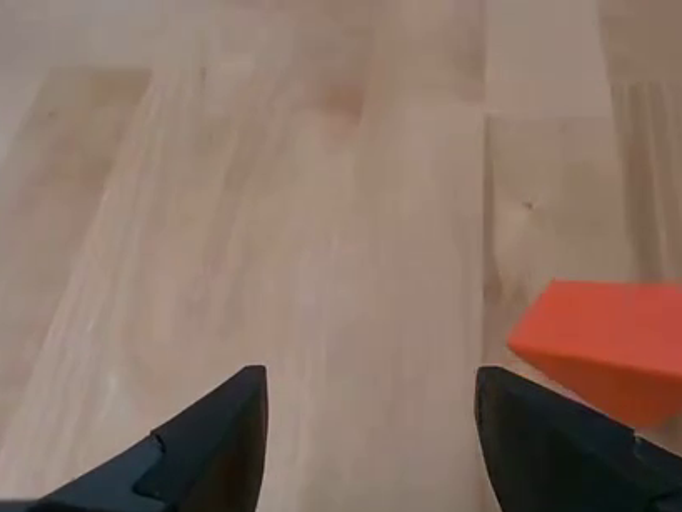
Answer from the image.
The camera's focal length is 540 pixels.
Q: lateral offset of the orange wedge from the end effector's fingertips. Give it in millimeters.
Right: 68 mm
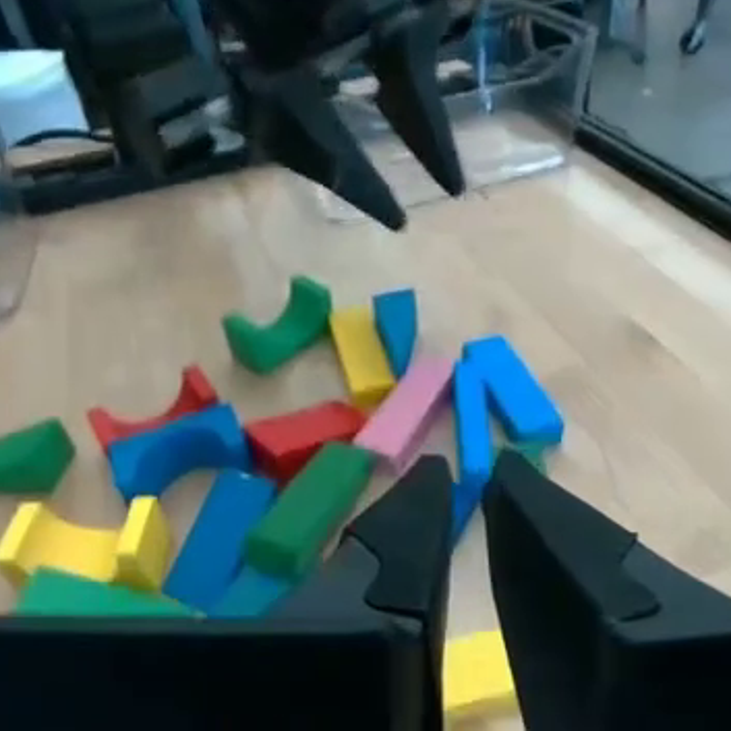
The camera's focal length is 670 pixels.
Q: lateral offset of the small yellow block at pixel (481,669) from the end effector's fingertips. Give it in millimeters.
Right: 14 mm
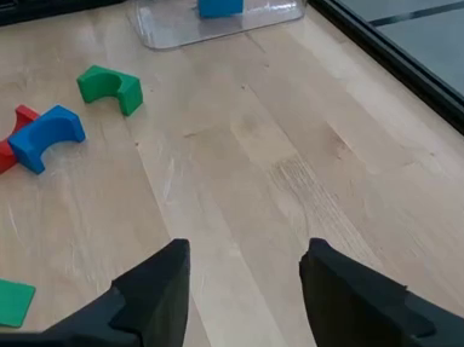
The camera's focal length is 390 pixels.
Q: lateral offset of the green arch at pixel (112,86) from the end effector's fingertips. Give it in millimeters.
Left: 119 mm
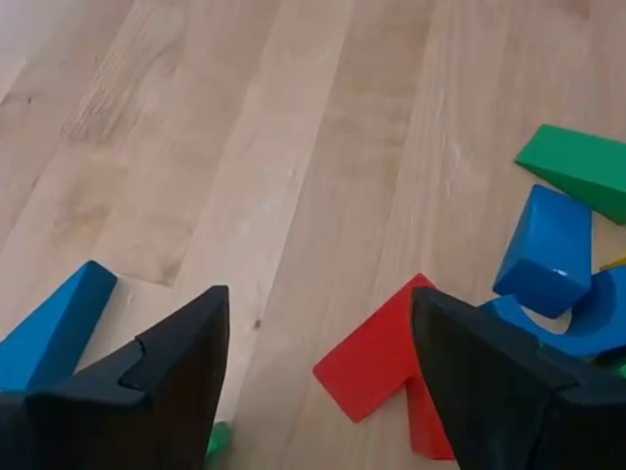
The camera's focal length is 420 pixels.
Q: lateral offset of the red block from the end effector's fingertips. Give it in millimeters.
Right: 31 mm
